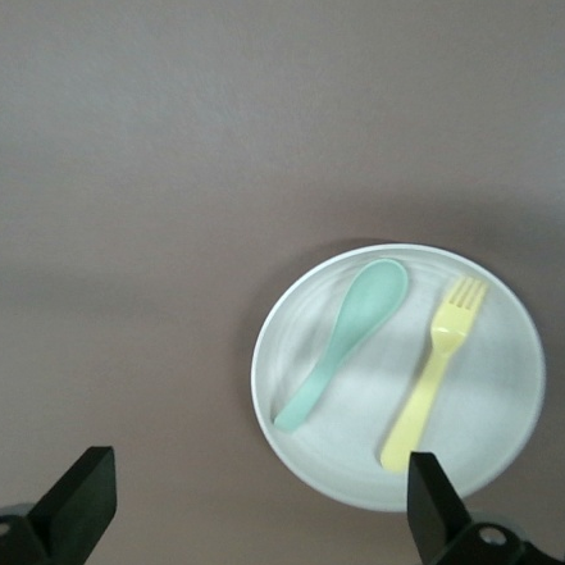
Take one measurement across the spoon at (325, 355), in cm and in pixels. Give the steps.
True size ≈ 14.6 cm
Edges: (274, 420), (399, 264)
Size in the image = √((399 − 274)² + (420 − 264)²) = 200 px
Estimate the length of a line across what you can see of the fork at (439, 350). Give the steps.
True size ≈ 15.9 cm
Edges: (386, 468), (472, 278)
Size in the image = √((472 − 386)² + (468 − 278)²) = 209 px
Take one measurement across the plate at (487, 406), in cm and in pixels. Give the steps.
True size ≈ 20.6 cm
Edges: (251, 377), (543, 377)
Size in the image = 543 − 251 = 292 px
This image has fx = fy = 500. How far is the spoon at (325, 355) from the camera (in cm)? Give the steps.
Distance = focal length × true size / size in the image = 500 × 14.6 / 200 = 36.5 cm
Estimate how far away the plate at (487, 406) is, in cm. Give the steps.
Distance = focal length × true size / size in the image = 500 × 20.6 / 292 = 35.3 cm
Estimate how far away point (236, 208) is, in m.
0.350
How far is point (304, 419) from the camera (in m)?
0.376
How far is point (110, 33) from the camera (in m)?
0.328
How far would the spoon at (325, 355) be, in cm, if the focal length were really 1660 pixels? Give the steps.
Distance = focal length × true size / size in the image = 1660 × 14.6 / 200 = 121.2 cm
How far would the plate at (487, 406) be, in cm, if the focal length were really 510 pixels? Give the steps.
Distance = focal length × true size / size in the image = 510 × 20.6 / 292 = 36.0 cm
